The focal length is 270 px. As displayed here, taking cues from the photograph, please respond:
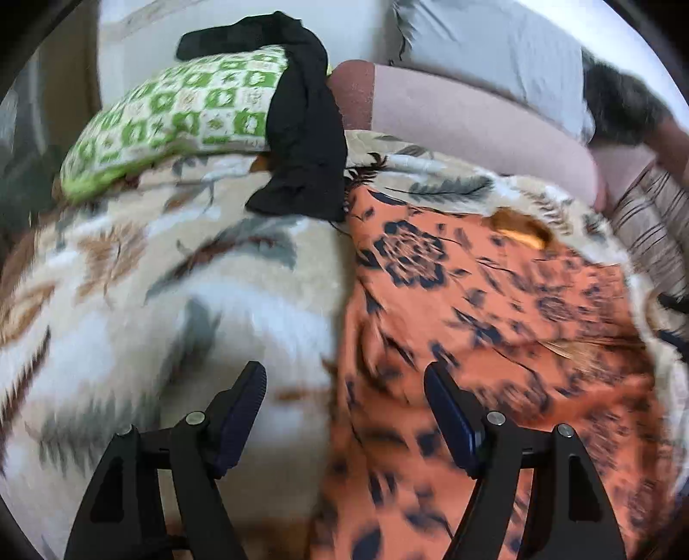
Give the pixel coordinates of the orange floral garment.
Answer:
(495, 323)

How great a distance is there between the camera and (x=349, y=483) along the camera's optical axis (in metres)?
0.119

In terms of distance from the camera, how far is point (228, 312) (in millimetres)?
155

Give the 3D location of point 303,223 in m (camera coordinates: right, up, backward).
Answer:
(-0.042, 0.076, -0.269)

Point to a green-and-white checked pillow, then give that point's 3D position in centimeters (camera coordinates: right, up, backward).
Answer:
(172, 116), at (-23.9, 25.1, -24.7)

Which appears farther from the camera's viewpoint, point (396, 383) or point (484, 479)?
point (396, 383)

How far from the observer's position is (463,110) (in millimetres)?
395

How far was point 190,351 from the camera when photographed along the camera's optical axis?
134 millimetres

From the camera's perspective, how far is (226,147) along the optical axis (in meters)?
0.308

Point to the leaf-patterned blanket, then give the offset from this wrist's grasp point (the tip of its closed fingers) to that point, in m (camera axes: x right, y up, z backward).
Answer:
[172,302], offset (-0.115, 0.031, -0.021)

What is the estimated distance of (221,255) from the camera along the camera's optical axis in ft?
0.640

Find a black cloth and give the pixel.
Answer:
(302,129)

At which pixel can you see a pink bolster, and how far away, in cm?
[465, 125], 40.4 cm

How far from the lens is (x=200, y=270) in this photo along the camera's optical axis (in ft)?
0.581

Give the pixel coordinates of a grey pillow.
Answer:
(487, 52)

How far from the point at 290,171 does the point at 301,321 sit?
0.213 m

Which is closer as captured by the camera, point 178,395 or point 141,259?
point 178,395

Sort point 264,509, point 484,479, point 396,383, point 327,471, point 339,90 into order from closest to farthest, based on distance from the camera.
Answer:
point 484,479
point 264,509
point 327,471
point 396,383
point 339,90

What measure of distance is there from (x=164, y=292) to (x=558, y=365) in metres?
0.360

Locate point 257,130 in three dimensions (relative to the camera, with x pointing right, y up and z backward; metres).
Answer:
(-0.118, 0.226, -0.297)

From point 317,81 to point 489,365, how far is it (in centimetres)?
43.4

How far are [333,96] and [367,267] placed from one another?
34.8 cm

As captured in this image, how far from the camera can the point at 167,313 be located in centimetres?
14.7
